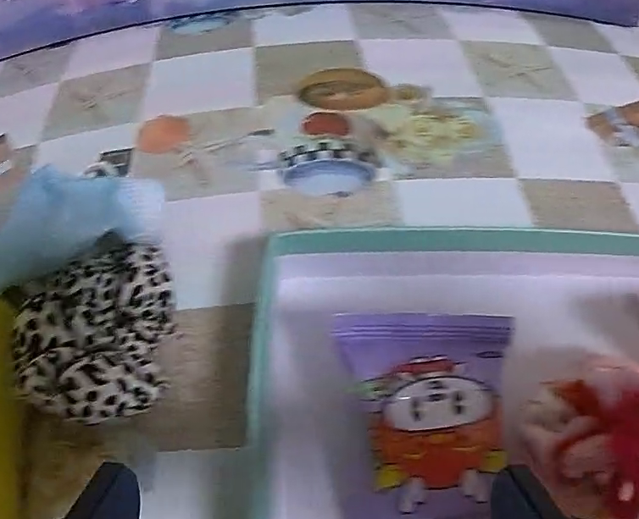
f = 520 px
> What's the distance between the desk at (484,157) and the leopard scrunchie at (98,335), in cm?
20.5 cm
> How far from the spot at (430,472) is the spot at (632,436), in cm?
6.6 cm
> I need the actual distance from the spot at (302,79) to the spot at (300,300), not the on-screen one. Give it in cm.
14.9 cm
